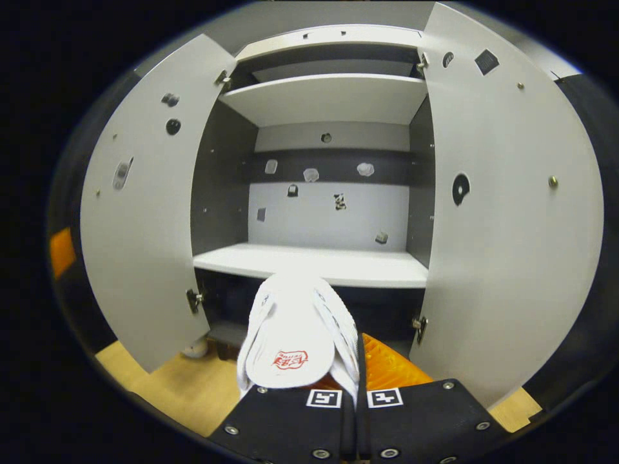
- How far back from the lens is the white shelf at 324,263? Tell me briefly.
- 43.4cm from the camera.
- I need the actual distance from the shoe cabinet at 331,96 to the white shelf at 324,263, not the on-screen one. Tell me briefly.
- approx 46.0cm
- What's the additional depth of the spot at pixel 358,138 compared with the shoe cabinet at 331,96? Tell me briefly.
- I'd say 14.1cm.
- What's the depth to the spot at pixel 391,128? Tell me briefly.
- 52.5cm from the camera.
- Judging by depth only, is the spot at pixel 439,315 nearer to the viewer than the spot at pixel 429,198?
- yes
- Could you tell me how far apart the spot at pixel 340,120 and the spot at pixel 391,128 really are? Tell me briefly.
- About 16.1cm apart.
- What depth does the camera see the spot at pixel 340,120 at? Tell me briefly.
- Around 55.5cm.
